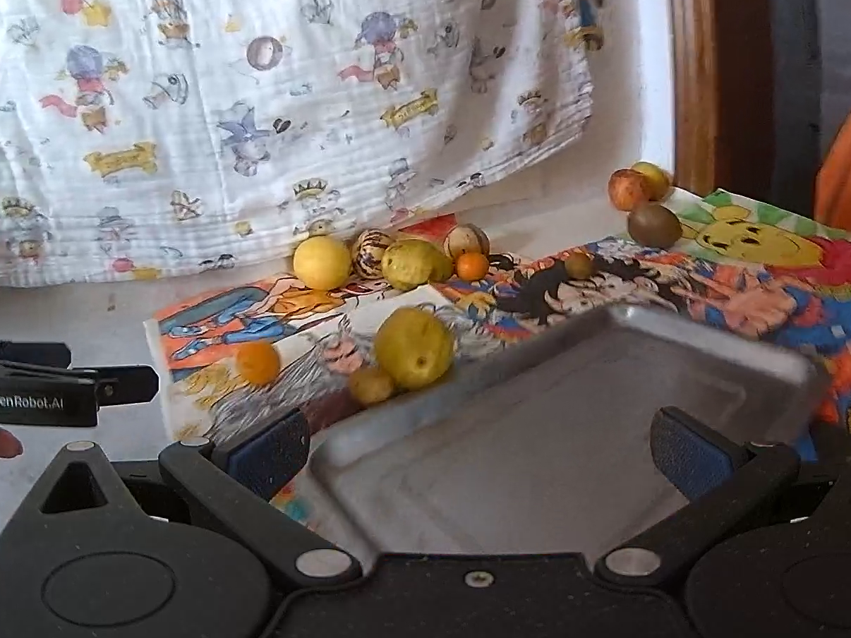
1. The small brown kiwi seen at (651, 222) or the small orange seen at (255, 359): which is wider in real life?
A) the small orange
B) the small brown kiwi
B
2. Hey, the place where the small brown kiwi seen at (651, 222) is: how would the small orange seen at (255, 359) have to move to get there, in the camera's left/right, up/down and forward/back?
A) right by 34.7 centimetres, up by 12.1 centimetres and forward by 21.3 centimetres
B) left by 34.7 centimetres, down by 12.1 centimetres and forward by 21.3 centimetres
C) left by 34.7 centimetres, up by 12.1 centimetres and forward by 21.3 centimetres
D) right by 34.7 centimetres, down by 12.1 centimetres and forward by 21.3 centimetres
A
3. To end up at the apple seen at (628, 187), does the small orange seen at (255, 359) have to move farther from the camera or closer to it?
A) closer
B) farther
B
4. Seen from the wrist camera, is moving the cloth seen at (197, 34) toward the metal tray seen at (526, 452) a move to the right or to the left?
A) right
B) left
A
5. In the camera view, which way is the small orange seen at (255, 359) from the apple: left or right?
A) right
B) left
B
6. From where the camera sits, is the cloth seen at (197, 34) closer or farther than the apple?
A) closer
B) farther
A
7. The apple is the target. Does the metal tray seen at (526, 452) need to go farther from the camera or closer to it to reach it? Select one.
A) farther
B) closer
A
